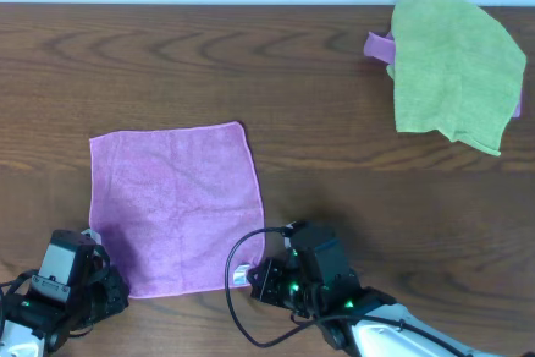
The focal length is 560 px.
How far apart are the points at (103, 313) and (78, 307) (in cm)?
6.9
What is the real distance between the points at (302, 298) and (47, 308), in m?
0.34
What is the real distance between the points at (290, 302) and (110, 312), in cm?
25.2
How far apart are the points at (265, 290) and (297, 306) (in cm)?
4.9
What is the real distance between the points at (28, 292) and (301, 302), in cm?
36.0
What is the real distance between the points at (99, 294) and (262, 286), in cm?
22.9
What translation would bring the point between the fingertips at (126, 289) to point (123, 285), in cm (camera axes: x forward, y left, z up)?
-1.6, 0.2, 0.8
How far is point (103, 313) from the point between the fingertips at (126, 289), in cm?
10.3
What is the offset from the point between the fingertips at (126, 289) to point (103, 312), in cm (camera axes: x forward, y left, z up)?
-9.9, 2.2, -1.7
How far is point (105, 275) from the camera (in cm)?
78.3
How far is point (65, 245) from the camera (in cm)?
66.7
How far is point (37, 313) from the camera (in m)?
0.63
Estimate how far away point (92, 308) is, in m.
0.75
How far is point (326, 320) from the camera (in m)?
0.68
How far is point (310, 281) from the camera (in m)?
0.72
